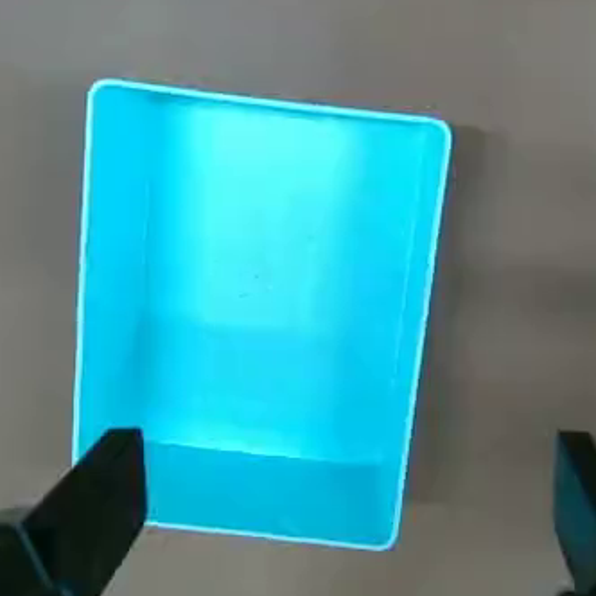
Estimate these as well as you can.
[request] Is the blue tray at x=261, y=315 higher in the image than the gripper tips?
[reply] Yes.
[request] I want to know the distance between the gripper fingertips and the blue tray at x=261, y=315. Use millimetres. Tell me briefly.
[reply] About 444 mm.
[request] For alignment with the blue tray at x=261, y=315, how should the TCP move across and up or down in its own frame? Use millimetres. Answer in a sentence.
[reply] Shift 108 mm left and 87 mm down.
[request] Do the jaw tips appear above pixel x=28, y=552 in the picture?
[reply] Yes.
